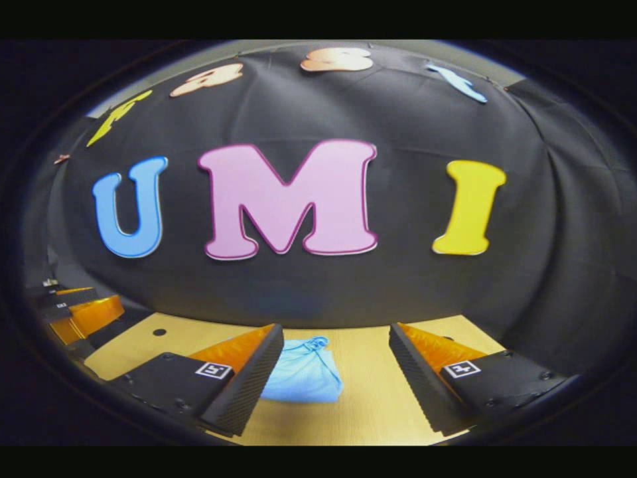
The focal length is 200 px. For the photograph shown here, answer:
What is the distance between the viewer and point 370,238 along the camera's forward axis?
0.395 m

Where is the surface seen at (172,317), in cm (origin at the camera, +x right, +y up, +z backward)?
(-60.0, -33.0, -56.5)

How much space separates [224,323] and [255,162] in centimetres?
56.0

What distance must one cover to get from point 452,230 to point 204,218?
1.816 ft

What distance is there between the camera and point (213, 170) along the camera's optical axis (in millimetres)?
340

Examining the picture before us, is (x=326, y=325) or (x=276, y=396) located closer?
(x=276, y=396)

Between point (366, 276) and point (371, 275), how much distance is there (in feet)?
0.035

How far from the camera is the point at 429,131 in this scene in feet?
0.991

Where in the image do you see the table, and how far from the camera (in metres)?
(367,398), 0.257 metres

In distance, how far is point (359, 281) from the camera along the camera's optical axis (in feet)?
1.433

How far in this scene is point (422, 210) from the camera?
36.8cm

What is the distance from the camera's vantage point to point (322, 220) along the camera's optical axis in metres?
0.383

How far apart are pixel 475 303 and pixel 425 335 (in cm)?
58.6

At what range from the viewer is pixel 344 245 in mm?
402

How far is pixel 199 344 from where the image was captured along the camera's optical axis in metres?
0.442

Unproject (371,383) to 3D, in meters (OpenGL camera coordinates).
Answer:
(0.106, -0.348, -0.306)

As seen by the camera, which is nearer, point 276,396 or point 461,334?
point 276,396

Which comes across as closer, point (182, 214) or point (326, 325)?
point (182, 214)
